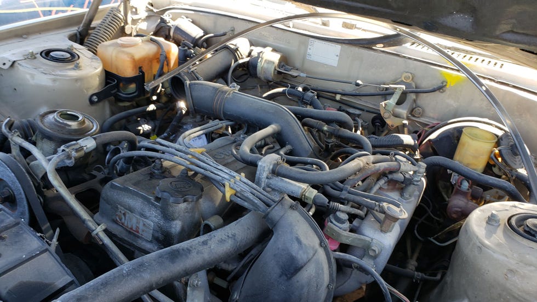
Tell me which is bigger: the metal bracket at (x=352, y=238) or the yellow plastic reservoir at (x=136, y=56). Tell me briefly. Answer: The yellow plastic reservoir, at its longest.
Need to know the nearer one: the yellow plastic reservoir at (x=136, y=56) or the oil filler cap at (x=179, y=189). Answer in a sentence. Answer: The oil filler cap sits closer.
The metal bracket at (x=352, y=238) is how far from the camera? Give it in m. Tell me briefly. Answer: Looks like 0.920m.
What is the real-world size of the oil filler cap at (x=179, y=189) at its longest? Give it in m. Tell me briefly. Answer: About 0.071m.
